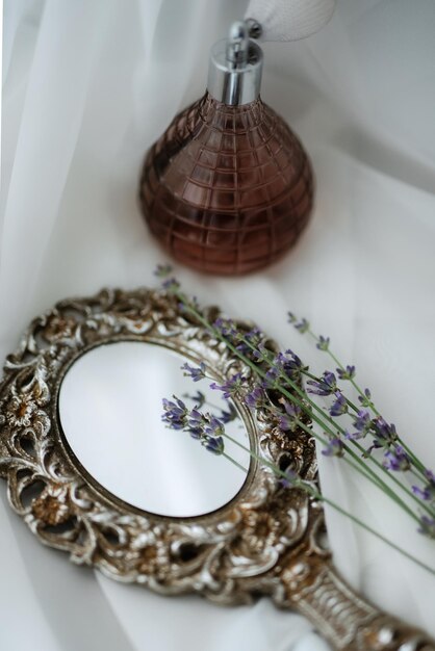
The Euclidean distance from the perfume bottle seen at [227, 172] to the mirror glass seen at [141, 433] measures 10.1 centimeters.
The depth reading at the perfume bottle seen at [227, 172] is 43.2 centimeters.
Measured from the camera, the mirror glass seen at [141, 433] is 41.1 centimeters away.
